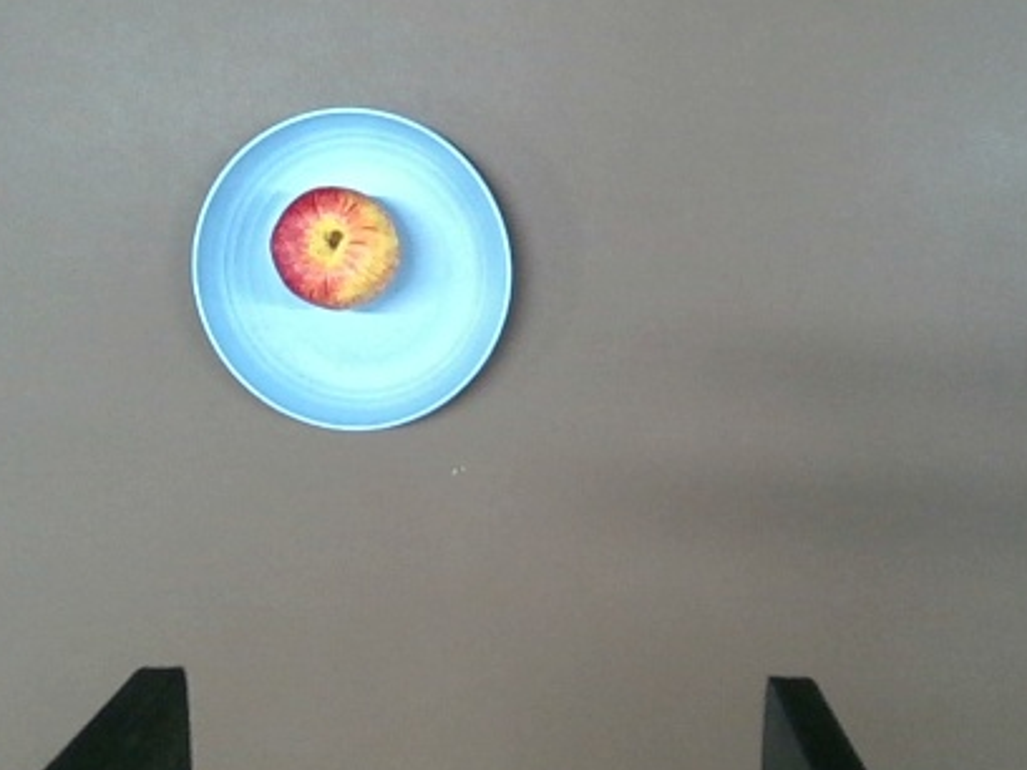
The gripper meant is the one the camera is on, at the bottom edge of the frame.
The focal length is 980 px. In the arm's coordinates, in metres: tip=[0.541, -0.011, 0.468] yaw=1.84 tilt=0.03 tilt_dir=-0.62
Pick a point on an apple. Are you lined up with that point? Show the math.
Apple: pixel (338, 252)
Spot straight below the gripper: (541, 382)
Gap right in the picture ≈ -0.113 m
Gap up in the picture ≈ 0.085 m
Picture right, in the arm's axes = (cos(yaw), sin(yaw)) = (cos(1.84), sin(1.84)) = (-0.266, 0.964)
Picture up, in the arm's axes = (-sin(yaw), cos(yaw)) = (-0.964, -0.266)
Move = gap right × picture right + gap up × picture up = -0.113 × (-0.266, 0.964) + 0.085 × (-0.964, -0.266) = (-0.052, -0.132) m
Target = tip + move = (0.541, -0.011) + (-0.052, -0.132) = (0.489, -0.143) m
Distance to move = √((-0.052)² + (-0.132)²) = 0.142 m
Lined up (within 0.02 m)? 0.142 ≥ 0.02, so no
